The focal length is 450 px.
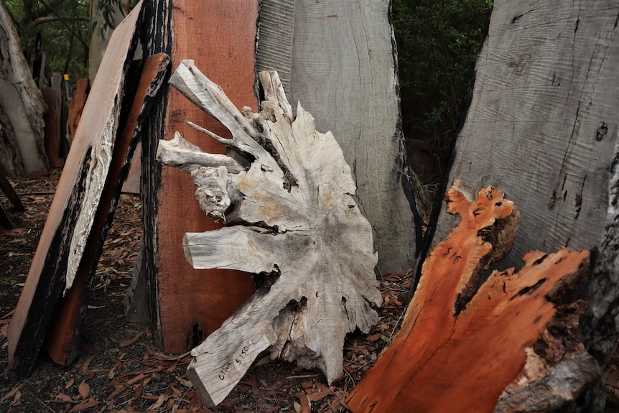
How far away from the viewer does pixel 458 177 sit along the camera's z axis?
202 centimetres

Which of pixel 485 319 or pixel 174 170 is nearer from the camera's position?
pixel 485 319

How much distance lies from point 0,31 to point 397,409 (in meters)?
6.27

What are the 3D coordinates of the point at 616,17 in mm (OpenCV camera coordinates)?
(912, -561, 1328)

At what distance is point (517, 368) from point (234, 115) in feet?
4.66

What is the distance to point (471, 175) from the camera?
1.94 meters

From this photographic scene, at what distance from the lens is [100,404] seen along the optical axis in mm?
1870

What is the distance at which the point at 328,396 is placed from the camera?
1.79 m

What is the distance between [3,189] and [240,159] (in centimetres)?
325

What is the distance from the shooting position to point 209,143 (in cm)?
210

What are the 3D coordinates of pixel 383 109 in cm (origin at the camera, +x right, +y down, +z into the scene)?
(43, -57, 261)

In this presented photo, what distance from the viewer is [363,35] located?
2.58 metres

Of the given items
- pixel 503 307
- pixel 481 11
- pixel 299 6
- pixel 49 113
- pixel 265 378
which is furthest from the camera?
pixel 49 113

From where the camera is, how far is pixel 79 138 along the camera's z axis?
7.97ft

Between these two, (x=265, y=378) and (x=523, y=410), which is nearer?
(x=523, y=410)

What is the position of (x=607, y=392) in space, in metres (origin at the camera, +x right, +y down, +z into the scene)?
(1.03, 0.64, 1.54)

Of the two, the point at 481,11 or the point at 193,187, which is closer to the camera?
the point at 193,187

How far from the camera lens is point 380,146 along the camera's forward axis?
262cm

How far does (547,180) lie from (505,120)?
351mm

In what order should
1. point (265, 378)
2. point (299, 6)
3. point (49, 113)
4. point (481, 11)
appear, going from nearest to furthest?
point (265, 378)
point (299, 6)
point (481, 11)
point (49, 113)

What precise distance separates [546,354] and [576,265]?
0.26 metres

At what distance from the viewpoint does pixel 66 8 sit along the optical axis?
27.2 feet

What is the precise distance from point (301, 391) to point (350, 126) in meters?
1.48
